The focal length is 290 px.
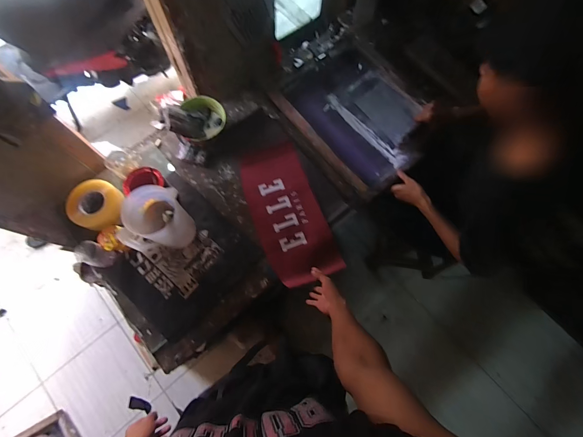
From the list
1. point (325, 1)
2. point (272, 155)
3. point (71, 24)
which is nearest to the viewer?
point (272, 155)

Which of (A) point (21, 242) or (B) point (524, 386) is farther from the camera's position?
(A) point (21, 242)

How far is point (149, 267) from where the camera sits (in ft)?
2.806

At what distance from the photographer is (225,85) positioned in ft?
3.496

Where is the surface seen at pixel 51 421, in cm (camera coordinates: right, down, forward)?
(-99.8, 84.4, 118.5)

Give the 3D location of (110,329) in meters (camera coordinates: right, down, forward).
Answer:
(-0.851, 0.523, 1.340)

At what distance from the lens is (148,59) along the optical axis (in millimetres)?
1571

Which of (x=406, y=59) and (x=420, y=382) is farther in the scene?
(x=420, y=382)

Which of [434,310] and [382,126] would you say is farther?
[434,310]

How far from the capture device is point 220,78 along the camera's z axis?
1.035 metres

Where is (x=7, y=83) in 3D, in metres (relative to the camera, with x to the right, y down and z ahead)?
(-0.606, -0.288, 0.609)

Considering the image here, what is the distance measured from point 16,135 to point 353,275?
1344 mm

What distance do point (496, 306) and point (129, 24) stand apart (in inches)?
87.18

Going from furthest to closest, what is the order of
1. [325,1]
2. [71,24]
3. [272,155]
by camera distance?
[71,24], [325,1], [272,155]

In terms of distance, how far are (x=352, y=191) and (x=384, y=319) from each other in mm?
829

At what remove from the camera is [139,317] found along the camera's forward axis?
2.693 feet

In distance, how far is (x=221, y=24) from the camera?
89.1cm

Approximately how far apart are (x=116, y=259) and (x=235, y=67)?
0.770 meters

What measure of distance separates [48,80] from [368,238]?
1804 millimetres

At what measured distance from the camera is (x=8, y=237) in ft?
4.679

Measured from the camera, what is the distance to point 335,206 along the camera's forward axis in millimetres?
906

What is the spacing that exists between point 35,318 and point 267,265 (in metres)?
1.335

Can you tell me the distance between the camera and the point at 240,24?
922 mm
